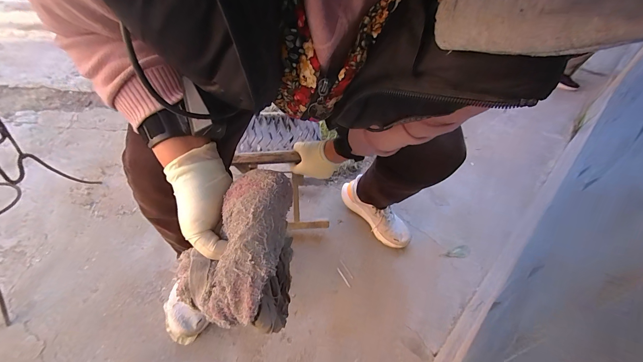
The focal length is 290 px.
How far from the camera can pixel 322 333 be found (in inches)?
25.93

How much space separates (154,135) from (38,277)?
0.688 m

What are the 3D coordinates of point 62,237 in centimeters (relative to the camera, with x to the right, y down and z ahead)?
(-69.5, 15.2, 76.9)

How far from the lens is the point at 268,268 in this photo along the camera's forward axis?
26.3 centimetres

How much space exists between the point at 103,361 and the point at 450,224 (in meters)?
0.984

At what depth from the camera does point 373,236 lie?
2.932 feet

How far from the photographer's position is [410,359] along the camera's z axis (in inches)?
24.85

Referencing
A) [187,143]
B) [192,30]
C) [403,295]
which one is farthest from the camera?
[403,295]

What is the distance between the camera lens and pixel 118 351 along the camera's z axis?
0.594 metres

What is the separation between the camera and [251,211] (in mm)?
276

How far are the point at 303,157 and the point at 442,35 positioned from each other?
0.489 meters

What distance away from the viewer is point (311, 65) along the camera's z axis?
0.723 feet

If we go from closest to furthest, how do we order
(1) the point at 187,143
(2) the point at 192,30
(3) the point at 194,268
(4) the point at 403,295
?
1. (2) the point at 192,30
2. (3) the point at 194,268
3. (1) the point at 187,143
4. (4) the point at 403,295

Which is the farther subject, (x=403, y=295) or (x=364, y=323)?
(x=403, y=295)

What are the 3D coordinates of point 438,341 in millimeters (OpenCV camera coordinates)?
(272, 375, 668)

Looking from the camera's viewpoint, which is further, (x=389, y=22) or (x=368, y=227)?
(x=368, y=227)

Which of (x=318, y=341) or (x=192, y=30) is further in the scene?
(x=318, y=341)

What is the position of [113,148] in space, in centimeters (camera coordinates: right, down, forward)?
(-75.0, -11.5, 103.4)

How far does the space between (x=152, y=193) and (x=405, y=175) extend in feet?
1.538

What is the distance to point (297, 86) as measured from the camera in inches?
9.70

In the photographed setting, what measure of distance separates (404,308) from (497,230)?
0.462 m

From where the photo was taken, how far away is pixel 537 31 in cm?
11.9

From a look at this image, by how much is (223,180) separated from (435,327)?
0.643 metres
